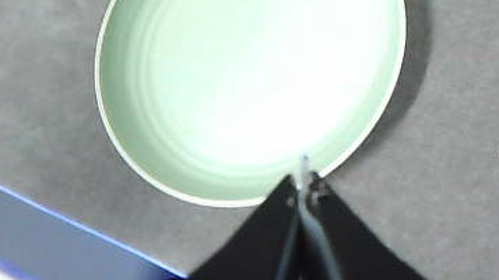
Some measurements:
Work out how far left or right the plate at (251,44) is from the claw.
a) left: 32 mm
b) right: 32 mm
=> a
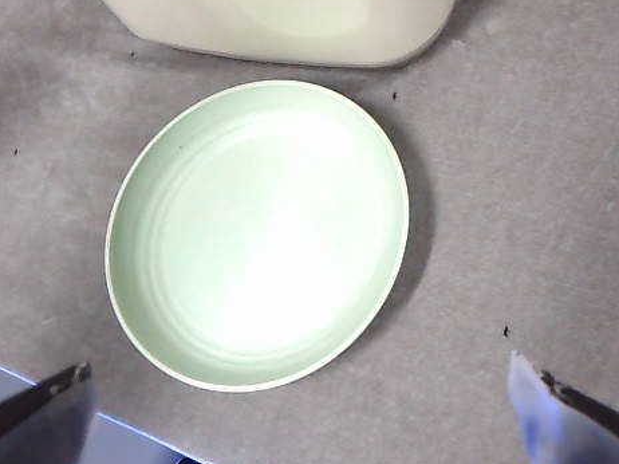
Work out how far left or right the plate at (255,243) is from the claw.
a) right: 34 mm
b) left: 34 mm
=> b
